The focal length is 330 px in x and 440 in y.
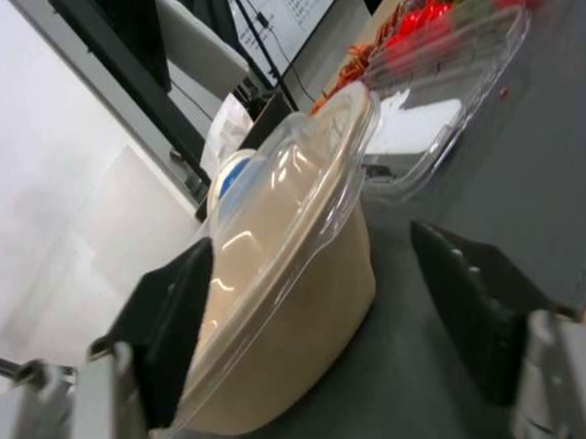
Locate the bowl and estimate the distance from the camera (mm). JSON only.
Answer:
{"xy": [291, 314], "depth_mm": 135}

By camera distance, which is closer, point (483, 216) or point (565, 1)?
point (483, 216)

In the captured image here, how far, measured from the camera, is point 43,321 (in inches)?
23.17

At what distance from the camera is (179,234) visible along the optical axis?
0.618 m

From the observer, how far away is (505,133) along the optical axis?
0.162 m

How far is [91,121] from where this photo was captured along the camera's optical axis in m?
0.597

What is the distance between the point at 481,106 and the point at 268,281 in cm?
15.0

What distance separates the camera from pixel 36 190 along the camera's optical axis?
574mm

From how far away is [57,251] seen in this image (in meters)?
0.590

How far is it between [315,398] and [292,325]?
0.042 m

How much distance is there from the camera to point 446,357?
120 millimetres

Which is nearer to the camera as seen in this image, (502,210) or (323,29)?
(502,210)

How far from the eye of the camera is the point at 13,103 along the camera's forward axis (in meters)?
0.557

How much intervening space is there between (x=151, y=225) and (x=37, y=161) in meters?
0.219

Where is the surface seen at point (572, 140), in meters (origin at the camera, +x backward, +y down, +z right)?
(-0.130, -0.023, 0.109)

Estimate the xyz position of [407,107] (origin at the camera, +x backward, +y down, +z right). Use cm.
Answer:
(-24.6, -6.2, 8.5)

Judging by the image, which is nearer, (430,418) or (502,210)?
(430,418)

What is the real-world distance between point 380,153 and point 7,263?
0.673m
